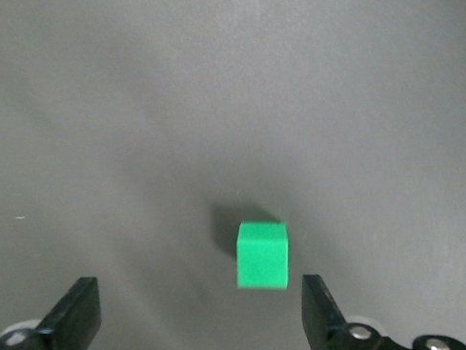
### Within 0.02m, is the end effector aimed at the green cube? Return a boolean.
False

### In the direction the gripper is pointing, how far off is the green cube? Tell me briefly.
Estimated 0.087m.

